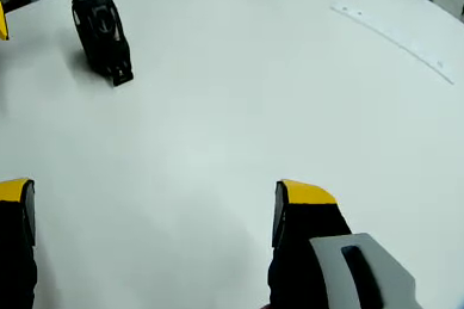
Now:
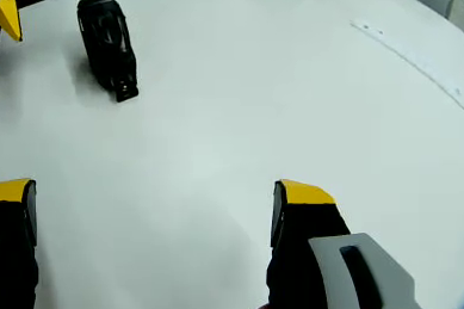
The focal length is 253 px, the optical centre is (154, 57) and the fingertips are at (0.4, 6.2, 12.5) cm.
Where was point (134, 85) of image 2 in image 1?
[129, 70]
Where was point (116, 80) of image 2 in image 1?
[112, 67]
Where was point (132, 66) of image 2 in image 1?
[127, 53]
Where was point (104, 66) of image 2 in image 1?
[99, 55]
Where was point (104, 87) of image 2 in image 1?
[101, 74]
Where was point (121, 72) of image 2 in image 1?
[116, 59]
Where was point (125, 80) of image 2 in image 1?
[121, 66]
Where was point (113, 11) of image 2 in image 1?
[106, 3]
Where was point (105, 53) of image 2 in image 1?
[100, 43]
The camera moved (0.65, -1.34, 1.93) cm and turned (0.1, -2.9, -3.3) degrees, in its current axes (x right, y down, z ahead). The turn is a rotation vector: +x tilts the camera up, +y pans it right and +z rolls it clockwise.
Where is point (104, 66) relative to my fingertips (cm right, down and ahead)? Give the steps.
In image 1: (99, 55)
Lens distortion: small
With the camera's turn undone = (99, 55) rotated by (-0.1, 2.9, 3.3) degrees = (112, 53)
Parallax in y = 53 - 66 = -13 px
Pixels from centre = 53 - 57 = -4 px
Depth = (focal length × move down - pixels from centre × move ahead) / parallax = (253 × (-1.34) - (-4) × 1.93) / (-13) = (-339.02 - (-7.72)) / (-13) = -331.3 / (-13) = 25.5 cm
Right of the camera ≈ -5.2 cm
Down from the camera ≈ 0.9 cm
Offset = (right, down, depth) - fingertips = (-5.2, 0.9, 25.5) - (0.4, 6.2, 12.5) = (-5.6, -5.3, 13.0) cm
Would closing now pinch that exact spot? no
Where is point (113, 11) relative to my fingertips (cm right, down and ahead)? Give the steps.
In image 1: (106, 3)
Lens distortion: too large to triangulate
Depth ≈ 25.5 cm
Right of the camera ≈ -4.2 cm
Down from the camera ≈ -4.8 cm
Offset = (right, down, depth) - fingertips = (-4.2, -4.8, 25.5) - (0.4, 6.2, 12.5) = (-4.6, -11.0, 13.0) cm
Would closing now pinch that exact spot? no
